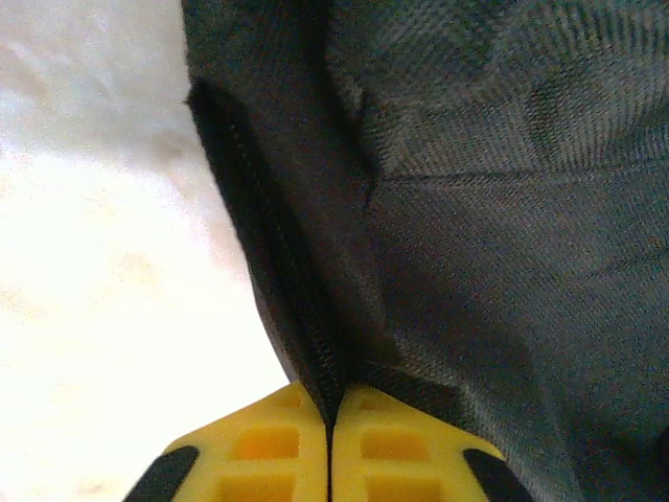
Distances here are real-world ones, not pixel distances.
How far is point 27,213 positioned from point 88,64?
0.07m

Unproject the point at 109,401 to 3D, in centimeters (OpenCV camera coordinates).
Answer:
(-10.4, 7.0, 19.4)

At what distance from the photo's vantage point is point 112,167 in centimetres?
17.5

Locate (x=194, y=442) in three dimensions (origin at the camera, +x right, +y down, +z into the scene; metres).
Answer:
(-0.021, 0.030, 0.065)

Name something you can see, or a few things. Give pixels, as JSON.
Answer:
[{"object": "student bag", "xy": [502, 261]}]

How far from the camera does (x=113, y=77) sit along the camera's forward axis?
168 mm

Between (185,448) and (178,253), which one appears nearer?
(185,448)

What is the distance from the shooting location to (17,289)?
0.574ft

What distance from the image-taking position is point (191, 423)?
0.21 meters

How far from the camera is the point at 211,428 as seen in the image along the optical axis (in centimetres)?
7.0

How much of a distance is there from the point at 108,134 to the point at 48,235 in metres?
0.05

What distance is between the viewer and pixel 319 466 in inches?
2.37

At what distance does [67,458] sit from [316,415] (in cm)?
18.5

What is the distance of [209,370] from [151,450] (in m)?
0.05

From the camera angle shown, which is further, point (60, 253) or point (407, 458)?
point (60, 253)

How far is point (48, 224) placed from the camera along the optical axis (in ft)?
0.57

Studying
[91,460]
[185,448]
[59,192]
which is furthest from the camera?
[91,460]

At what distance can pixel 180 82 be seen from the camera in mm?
174
